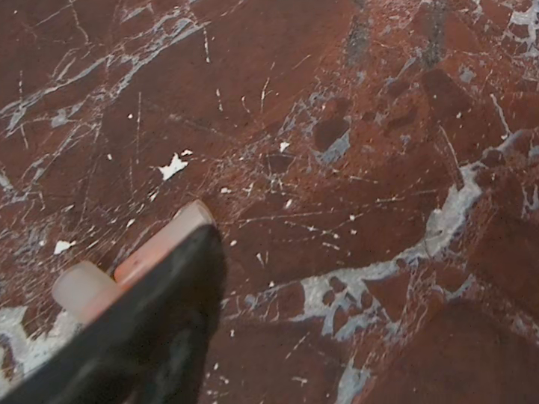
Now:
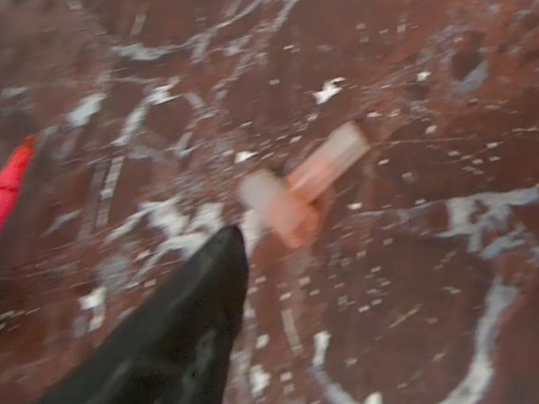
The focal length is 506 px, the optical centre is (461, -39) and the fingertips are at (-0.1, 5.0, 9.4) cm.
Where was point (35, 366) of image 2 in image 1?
out of view
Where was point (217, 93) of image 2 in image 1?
[33, 172]
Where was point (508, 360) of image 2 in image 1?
out of view
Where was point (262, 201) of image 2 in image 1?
[80, 300]
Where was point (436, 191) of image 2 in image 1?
[290, 271]
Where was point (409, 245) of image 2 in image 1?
[257, 334]
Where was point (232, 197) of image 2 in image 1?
[42, 298]
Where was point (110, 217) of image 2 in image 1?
out of view
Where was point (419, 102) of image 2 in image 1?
[278, 174]
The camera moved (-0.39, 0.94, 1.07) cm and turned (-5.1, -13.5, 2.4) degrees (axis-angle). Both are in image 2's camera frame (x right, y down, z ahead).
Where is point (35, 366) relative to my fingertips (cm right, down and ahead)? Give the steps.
Match in image 1: out of view, so can't triangulate
Depth ~ 23.2 cm
Right of the camera ~ -19.6 cm
Down from the camera ~ 17.5 cm
From the fingertips = (right, down, depth) - fingertips = (-19.6, 17.5, 23.2) - (-0.1, 5.0, 9.4) = (-19.5, 12.5, 13.8) cm
Between the fingers? no
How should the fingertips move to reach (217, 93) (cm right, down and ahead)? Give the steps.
Match in image 1: (33, 172)
Lens distortion: small, but non-square pixels can throw off triangulation
Depth ~ 27.7 cm
Right of the camera ~ -13.3 cm
Down from the camera ~ 6.8 cm
From the fingertips = (right, down, depth) - fingertips = (-13.3, 6.8, 27.7) - (-0.1, 5.0, 9.4) = (-13.2, 1.8, 18.3) cm
Between the fingers? no
